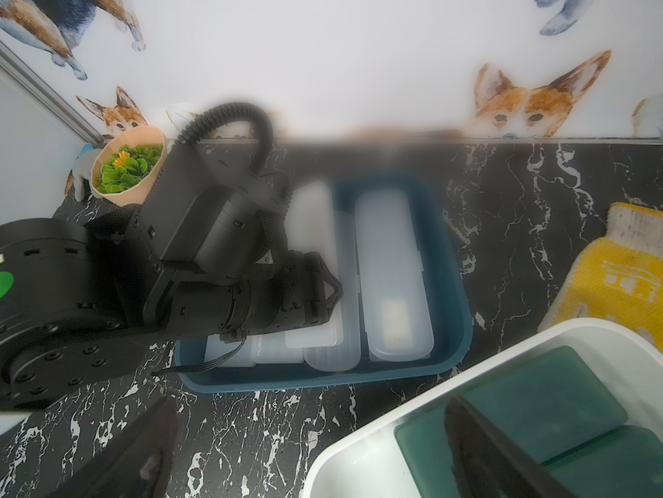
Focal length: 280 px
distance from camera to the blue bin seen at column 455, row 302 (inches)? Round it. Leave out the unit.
13
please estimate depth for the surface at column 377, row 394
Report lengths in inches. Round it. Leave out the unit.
14
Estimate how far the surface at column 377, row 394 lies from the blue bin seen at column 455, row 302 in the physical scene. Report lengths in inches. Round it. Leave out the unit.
6
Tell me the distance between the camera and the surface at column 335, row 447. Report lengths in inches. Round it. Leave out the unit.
11
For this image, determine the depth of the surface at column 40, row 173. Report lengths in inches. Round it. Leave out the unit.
23
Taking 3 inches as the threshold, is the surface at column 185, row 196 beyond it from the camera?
Yes.
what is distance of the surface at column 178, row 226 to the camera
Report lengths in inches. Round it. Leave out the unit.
5
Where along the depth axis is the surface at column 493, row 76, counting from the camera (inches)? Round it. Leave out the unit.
17
